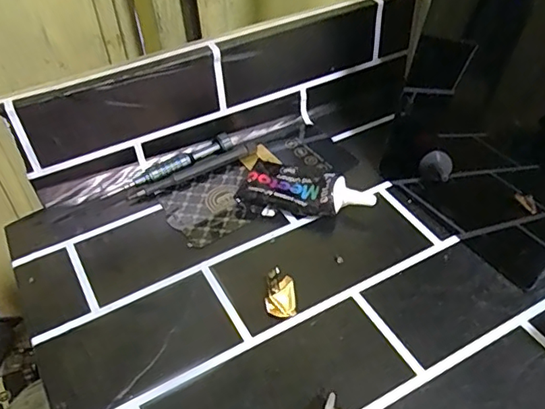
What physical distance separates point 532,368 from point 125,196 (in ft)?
0.995

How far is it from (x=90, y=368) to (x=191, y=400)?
2.67 inches

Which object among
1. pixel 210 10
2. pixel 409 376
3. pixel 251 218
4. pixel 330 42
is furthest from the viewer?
pixel 210 10

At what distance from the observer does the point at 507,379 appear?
30.5 cm

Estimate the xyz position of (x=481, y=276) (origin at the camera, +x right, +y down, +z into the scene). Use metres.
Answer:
(0.139, 0.048, 0.357)

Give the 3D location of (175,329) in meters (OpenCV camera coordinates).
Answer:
(-0.061, 0.079, 0.337)

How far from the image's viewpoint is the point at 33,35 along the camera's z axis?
35.38 inches

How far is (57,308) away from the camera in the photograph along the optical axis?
35.2 centimetres

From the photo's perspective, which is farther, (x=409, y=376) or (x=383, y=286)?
(x=383, y=286)

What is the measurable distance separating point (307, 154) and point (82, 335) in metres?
0.224

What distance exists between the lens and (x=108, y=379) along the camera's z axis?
1.030 ft

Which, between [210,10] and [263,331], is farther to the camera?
[210,10]

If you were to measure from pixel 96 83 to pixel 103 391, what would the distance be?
0.206 m

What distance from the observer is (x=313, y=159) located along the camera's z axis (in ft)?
1.473

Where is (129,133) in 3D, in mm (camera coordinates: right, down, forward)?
(-110, -54, 412)

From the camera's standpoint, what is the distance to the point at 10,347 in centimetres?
106.6

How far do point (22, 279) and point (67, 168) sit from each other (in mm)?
88

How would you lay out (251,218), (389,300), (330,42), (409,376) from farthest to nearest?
(330,42)
(251,218)
(389,300)
(409,376)

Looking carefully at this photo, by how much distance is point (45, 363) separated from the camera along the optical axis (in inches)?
12.81

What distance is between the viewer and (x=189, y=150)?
0.443 m

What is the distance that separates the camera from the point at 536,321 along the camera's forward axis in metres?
0.332

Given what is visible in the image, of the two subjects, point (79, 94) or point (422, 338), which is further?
point (79, 94)
